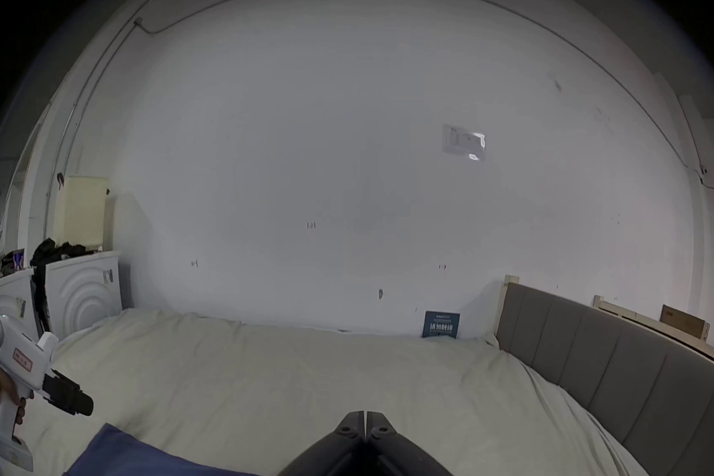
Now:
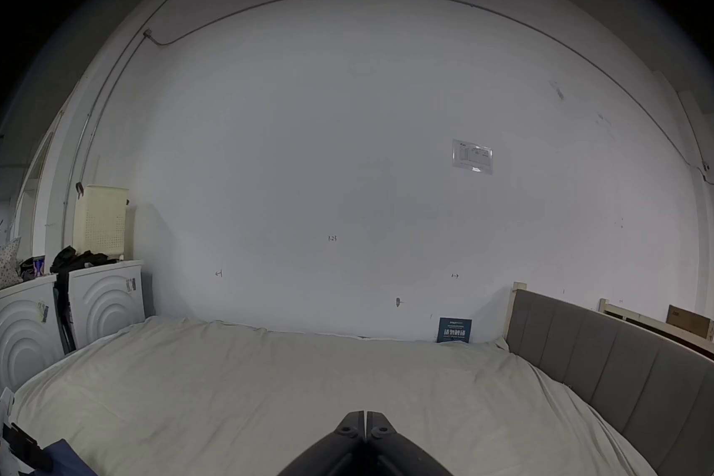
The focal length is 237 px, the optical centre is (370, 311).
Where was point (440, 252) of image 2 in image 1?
[427, 242]
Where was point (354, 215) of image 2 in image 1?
[336, 201]
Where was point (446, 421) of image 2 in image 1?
[428, 428]
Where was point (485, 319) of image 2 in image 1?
[474, 313]
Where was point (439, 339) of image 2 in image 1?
[424, 334]
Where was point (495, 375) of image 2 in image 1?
[484, 375]
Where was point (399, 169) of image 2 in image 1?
[385, 153]
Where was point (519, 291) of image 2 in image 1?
[511, 285]
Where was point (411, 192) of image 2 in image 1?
[397, 178]
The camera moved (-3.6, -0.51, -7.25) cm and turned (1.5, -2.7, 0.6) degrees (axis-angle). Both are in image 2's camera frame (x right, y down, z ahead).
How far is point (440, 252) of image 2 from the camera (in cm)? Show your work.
In image 1: (427, 242)
Lens distortion: small
Without the rotation = (427, 242) rotated by (-1.5, 2.7, -0.6) degrees = (438, 247)
Parallax in y = 247 - 252 = -5 px, too small to triangulate
Estimated depth ≈ 110.1 cm
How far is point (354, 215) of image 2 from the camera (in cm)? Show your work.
In image 1: (336, 201)
Lens distortion: too large to triangulate
Estimated depth ≈ 107.1 cm
